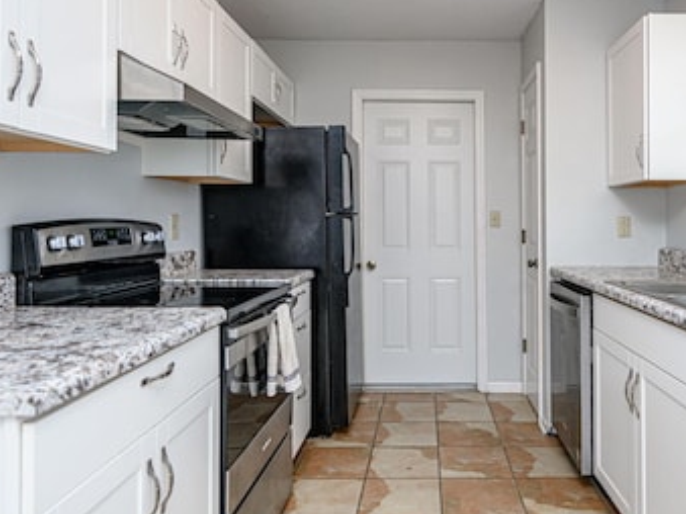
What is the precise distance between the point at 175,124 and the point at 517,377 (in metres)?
2.87

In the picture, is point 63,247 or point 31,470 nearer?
point 31,470

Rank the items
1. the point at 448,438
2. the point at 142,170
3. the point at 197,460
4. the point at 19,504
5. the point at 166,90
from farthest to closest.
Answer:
1. the point at 448,438
2. the point at 142,170
3. the point at 166,90
4. the point at 197,460
5. the point at 19,504

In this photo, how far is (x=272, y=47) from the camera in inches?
161

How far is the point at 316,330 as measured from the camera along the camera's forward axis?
10.4ft

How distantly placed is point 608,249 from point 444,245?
115cm

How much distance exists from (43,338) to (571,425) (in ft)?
7.56

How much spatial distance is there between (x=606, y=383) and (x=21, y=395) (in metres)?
2.13

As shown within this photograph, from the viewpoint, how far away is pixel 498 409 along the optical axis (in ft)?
12.2

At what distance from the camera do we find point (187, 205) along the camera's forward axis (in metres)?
3.21

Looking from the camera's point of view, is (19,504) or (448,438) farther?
(448,438)

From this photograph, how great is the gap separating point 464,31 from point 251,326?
9.06 feet

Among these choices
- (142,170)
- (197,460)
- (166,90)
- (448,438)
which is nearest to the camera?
(197,460)

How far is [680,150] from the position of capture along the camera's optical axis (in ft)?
8.89

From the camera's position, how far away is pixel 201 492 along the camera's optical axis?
1.57m

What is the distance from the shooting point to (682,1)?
120 inches

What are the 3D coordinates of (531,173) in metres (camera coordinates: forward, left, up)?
(3.67, -1.16, 0.52)

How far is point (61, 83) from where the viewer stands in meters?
1.50

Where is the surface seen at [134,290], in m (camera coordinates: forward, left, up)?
(2.30, 0.79, -0.13)

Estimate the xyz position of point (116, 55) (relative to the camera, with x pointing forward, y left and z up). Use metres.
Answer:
(1.77, 0.66, 0.59)

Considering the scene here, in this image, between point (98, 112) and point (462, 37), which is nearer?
point (98, 112)

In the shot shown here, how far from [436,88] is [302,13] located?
3.48 feet

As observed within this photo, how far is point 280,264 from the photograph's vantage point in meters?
3.27
